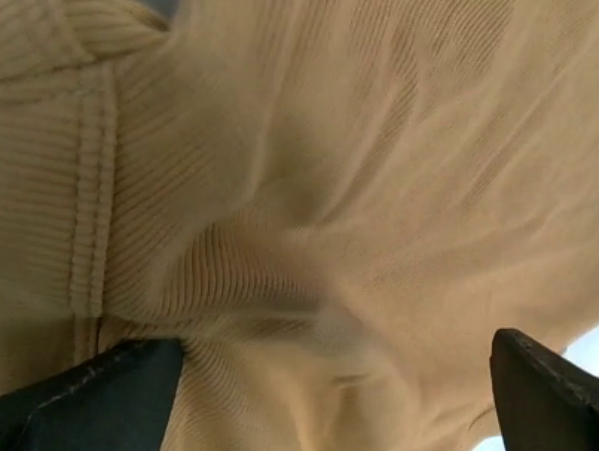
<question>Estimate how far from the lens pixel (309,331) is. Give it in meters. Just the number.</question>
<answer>0.168</answer>
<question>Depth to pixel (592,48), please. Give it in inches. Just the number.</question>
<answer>8.0</answer>
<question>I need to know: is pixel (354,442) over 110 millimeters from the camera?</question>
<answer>yes</answer>
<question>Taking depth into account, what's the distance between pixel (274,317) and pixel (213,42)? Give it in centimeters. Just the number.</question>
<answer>7.2</answer>
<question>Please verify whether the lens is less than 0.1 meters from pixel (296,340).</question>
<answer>no</answer>
